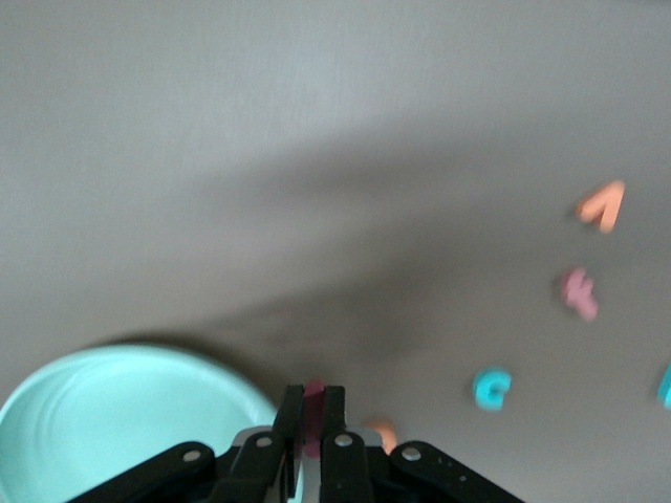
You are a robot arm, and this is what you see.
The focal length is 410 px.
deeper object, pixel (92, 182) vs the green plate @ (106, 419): The green plate @ (106, 419).
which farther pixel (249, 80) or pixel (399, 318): Pixel (399, 318).
